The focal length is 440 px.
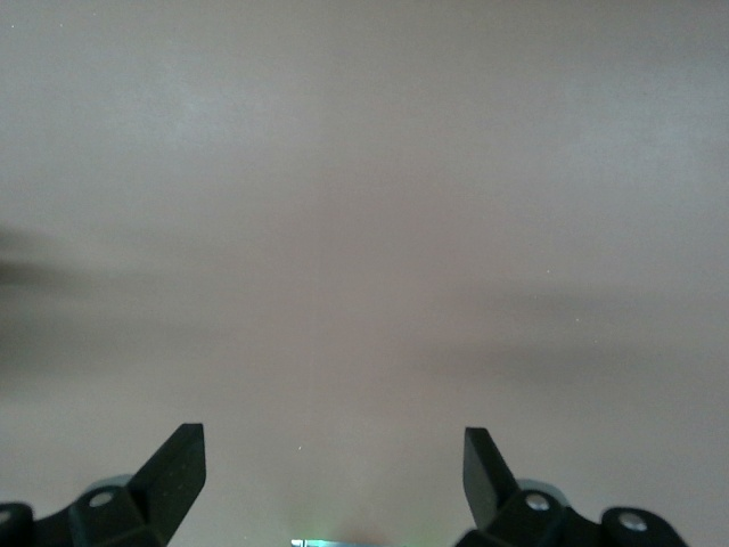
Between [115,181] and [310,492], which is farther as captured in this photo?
[310,492]

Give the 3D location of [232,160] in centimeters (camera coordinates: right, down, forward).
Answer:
(-17.0, -14.5, 55.5)

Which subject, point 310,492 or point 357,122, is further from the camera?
point 310,492

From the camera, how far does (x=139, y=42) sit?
1.735ft

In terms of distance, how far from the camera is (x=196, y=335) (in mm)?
606

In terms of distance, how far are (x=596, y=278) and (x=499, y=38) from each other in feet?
1.065

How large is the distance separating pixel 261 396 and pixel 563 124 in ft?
1.754

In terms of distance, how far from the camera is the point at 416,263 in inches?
22.74

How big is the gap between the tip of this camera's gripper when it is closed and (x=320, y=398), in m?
0.475

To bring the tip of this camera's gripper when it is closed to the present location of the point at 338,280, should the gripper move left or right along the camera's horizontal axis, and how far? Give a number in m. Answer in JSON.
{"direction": "left", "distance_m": 0.027}

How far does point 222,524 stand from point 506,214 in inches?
24.40

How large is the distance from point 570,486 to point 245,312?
0.532 meters

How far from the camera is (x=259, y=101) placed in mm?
540

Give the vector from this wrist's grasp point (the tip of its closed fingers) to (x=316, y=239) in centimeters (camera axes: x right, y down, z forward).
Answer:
(-5.6, -10.6, 41.0)

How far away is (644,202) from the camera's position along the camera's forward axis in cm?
55.4

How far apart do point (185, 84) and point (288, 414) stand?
45.6 cm

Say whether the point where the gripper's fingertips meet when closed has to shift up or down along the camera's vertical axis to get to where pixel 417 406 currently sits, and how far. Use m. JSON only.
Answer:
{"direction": "down", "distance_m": 0.125}

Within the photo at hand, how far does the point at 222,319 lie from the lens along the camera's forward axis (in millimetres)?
600

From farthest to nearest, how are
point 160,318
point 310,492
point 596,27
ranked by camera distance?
point 310,492 > point 160,318 > point 596,27

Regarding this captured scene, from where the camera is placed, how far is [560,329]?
0.591 metres

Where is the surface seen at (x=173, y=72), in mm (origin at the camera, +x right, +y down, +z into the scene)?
(-237, -248, 535)

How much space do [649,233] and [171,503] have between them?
24.27 inches

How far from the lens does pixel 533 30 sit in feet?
1.690

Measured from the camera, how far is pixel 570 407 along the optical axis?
61.5 cm

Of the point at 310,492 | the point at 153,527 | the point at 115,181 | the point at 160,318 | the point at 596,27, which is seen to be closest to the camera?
the point at 153,527

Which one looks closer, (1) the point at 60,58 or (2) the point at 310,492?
(1) the point at 60,58

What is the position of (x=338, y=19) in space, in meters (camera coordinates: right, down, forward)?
(-0.034, -0.302, 0.518)
